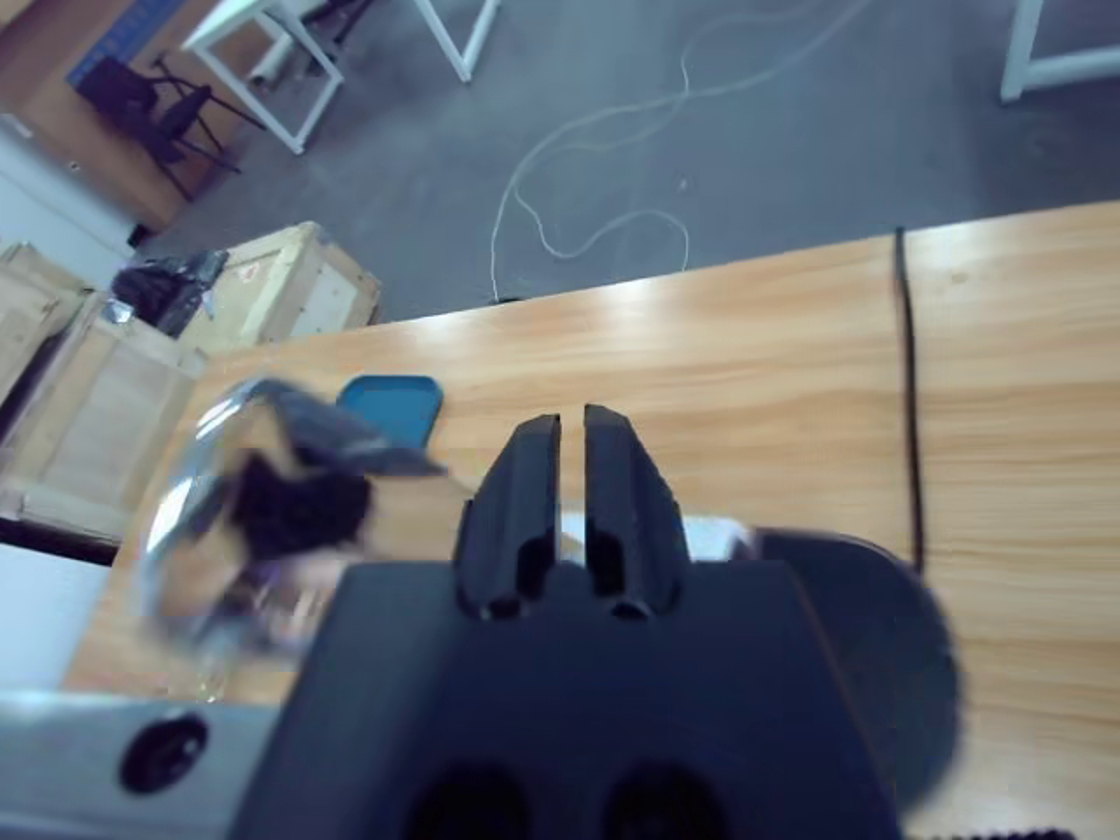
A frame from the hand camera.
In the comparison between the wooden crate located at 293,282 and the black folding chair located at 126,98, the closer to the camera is the wooden crate.
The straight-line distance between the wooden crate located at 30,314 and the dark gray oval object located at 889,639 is 1445 millimetres.
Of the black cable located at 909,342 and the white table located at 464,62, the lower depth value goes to the black cable.
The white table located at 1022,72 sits 1217 millimetres from the camera.
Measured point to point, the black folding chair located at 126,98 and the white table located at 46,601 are 4209 millimetres apart.
